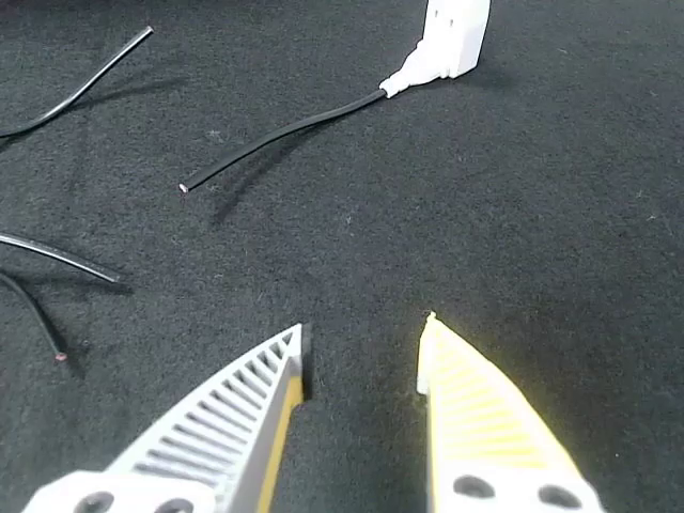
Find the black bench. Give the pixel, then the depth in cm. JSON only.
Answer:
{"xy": [534, 215], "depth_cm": 22.7}

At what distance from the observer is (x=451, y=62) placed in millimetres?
273

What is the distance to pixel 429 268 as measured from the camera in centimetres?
21.2

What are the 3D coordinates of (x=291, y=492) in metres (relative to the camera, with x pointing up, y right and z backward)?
(-0.082, -0.014, -0.166)

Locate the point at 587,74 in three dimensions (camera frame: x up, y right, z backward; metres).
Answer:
(0.102, 0.148, -0.280)

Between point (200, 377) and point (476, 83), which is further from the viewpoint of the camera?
point (476, 83)

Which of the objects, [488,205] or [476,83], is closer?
[488,205]

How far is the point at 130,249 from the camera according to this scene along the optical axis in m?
0.220

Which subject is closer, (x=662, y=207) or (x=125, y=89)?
(x=662, y=207)

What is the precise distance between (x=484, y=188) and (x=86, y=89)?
22.1cm

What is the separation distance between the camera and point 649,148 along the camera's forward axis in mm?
249

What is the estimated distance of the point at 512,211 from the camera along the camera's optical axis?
229mm

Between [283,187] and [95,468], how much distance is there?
14.0 centimetres

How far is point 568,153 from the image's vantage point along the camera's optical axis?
0.813 ft

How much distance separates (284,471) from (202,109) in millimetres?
192

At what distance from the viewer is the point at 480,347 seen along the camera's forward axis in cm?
19.3

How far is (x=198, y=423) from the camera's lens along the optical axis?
0.093 meters

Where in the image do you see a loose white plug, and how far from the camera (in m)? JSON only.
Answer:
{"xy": [453, 37], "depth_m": 0.262}

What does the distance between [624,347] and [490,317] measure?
0.172ft
